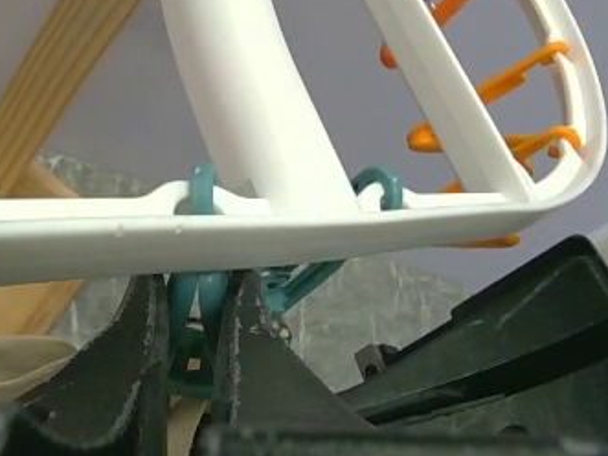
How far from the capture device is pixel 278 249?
138 mm

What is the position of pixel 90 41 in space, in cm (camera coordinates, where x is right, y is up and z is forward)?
(-15.1, 13.2, 49.2)

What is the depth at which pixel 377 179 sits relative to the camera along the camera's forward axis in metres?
0.162

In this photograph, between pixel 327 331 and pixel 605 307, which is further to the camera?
pixel 327 331

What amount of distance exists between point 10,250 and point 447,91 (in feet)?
0.476

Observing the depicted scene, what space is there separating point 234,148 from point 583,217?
0.951 metres

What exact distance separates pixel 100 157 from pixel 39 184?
0.438 feet

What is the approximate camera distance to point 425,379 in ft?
0.664

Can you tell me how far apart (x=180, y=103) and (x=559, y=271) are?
21.20 inches

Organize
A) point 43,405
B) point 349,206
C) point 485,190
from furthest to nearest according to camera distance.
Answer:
point 485,190
point 349,206
point 43,405

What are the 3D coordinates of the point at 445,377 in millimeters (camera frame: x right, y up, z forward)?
(38, -41, 203)

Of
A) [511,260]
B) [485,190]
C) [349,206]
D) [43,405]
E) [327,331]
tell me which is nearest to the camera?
[43,405]

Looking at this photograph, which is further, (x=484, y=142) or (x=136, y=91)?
(x=136, y=91)

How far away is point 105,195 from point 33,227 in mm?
643

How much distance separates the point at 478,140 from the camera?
20.7cm

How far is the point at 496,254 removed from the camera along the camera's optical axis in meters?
1.057

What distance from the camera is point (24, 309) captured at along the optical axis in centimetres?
57.1

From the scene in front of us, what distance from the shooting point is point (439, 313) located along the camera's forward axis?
1017mm

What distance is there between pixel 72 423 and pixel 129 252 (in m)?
0.047

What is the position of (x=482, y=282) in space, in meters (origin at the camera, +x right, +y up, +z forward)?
(0.265, -0.080, 1.113)

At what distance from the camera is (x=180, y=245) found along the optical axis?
12.0cm

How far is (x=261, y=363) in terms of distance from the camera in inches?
3.69

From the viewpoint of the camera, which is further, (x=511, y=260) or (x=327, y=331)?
(x=511, y=260)
